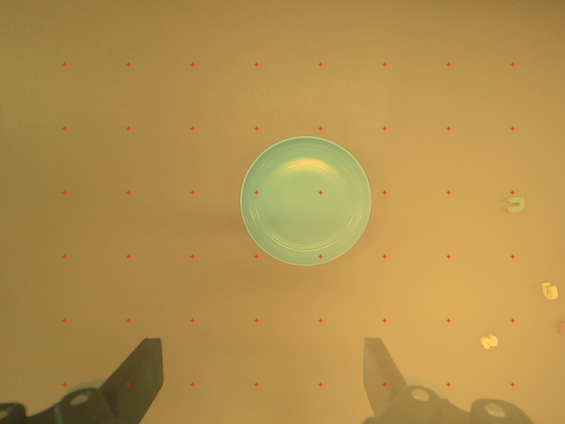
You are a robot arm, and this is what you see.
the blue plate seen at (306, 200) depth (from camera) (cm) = 53.3
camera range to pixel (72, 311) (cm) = 59.1
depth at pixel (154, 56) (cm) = 51.0
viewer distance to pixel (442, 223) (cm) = 53.5
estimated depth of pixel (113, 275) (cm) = 57.6
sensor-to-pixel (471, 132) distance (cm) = 50.9
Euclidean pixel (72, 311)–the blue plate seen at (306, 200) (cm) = 45.0
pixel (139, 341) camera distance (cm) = 59.6
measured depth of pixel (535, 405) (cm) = 58.3
